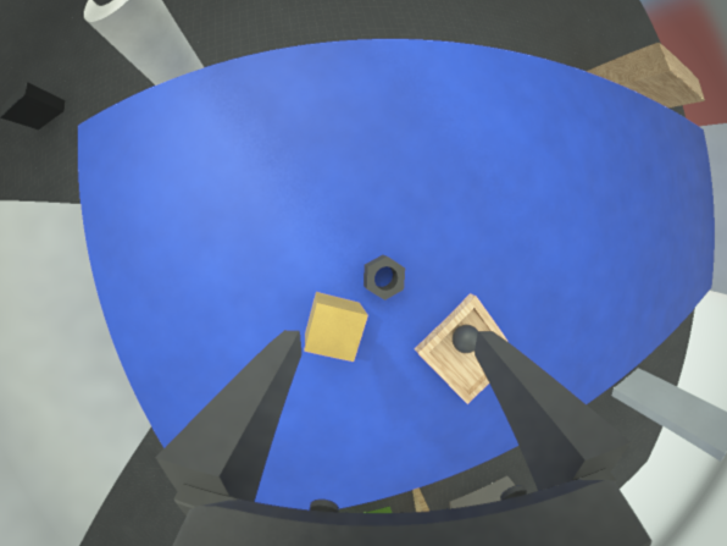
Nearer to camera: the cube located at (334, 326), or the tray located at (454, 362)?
cube
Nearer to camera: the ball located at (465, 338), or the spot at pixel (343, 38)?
ball located at (465, 338)
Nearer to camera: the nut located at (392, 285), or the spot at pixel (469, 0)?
nut located at (392, 285)
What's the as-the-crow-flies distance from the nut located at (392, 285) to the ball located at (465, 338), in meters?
0.084
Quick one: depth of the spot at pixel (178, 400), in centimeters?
24.1
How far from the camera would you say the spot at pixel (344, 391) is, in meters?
0.270
